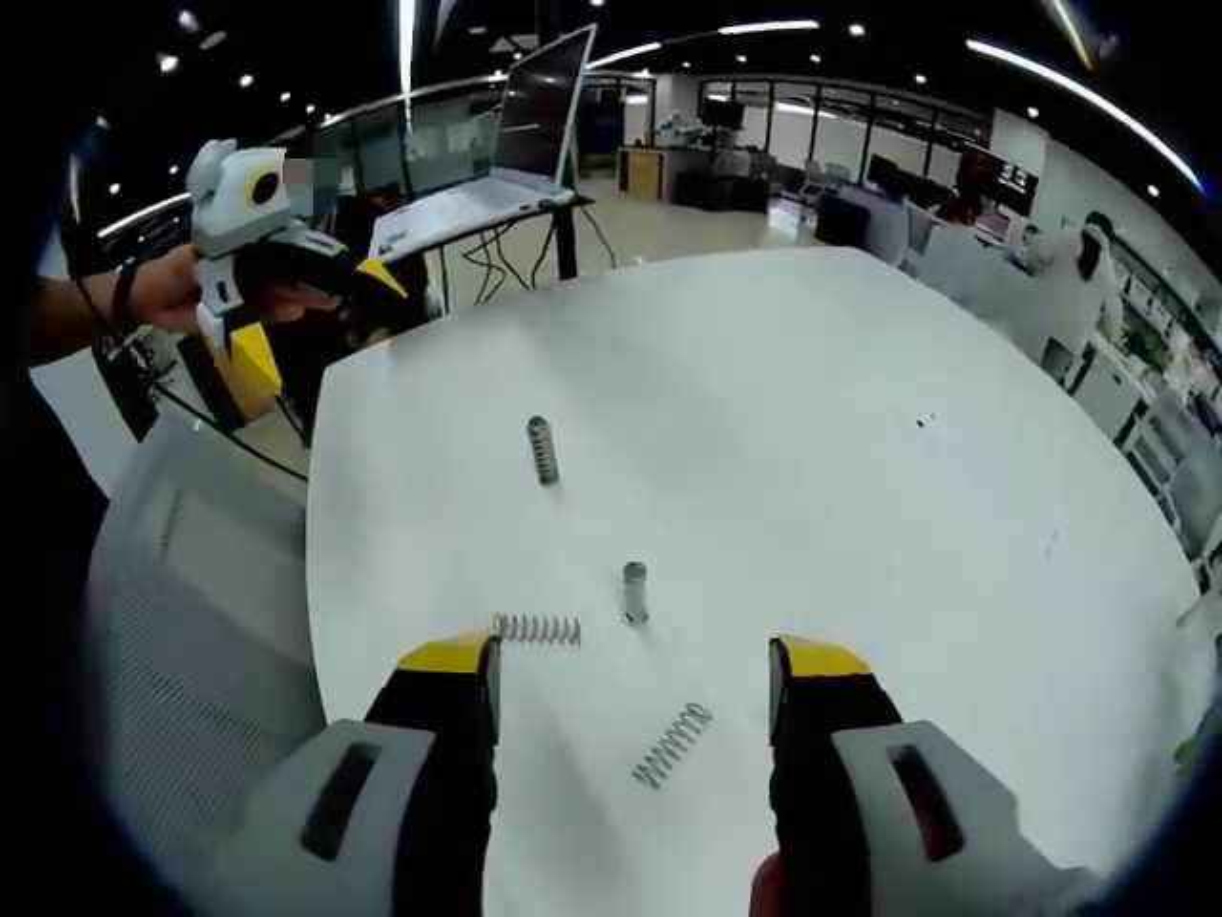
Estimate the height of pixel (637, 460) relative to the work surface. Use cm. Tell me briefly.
It's 0.0 cm up.

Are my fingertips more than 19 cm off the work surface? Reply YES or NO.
NO

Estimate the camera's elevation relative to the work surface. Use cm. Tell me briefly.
It's 23.1 cm up.

